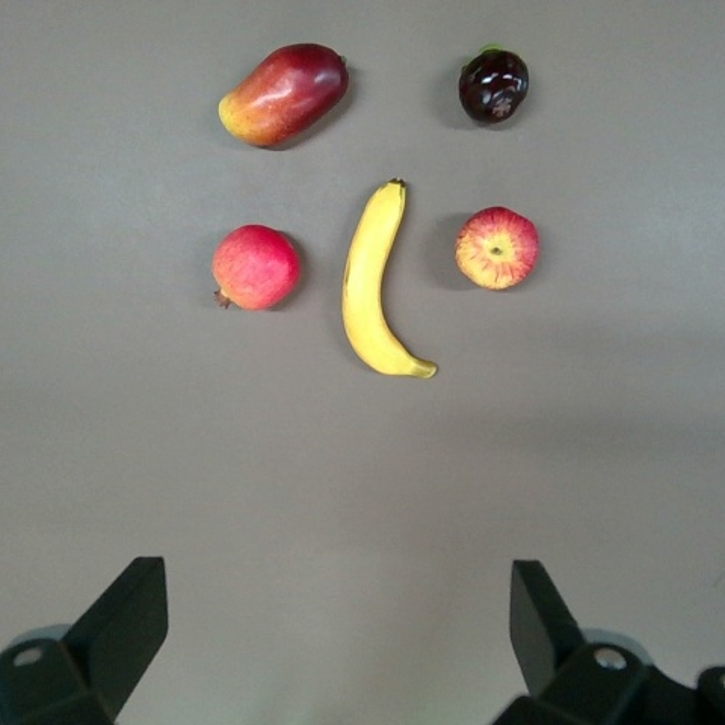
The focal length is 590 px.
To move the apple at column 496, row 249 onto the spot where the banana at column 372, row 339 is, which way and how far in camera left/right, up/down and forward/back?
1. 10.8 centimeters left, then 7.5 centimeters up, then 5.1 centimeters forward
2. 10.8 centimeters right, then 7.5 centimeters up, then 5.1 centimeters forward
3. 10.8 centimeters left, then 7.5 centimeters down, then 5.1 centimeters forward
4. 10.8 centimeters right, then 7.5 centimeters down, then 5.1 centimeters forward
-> 3.
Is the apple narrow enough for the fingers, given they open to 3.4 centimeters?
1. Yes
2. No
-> 2.
